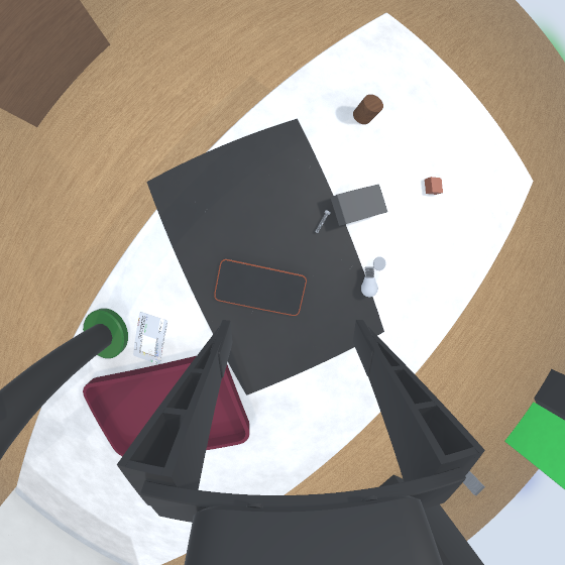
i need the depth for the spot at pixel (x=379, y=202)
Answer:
The depth is 41.0 centimeters.
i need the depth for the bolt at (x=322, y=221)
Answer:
The depth is 43.4 centimeters.
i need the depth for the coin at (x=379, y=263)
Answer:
The depth is 45.9 centimeters.
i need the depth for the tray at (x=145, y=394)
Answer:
The depth is 44.3 centimeters.
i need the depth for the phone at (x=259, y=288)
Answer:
The depth is 43.5 centimeters.
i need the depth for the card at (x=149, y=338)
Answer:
The depth is 43.4 centimeters.
